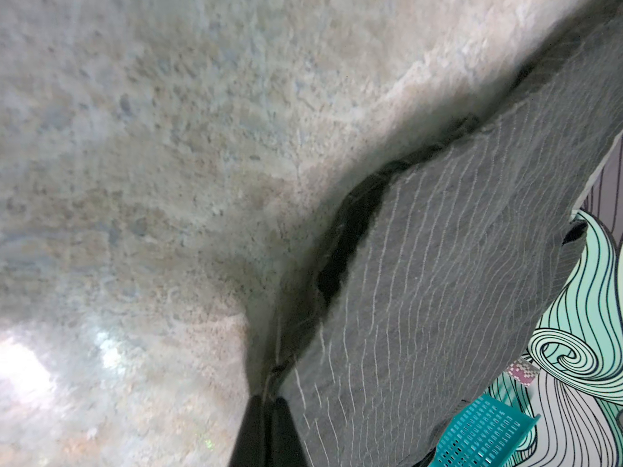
Q1. The spot at column 619, row 218 is less than 20 cm from camera, true? Return a boolean.
A1. False

Q2. Check the photo: how much farther is the spot at column 458, row 402 than the spot at column 379, row 130?
A2. About 40.5 cm.

Q3. The spot at column 168, row 54 — depth?
A3. About 6.1 cm.

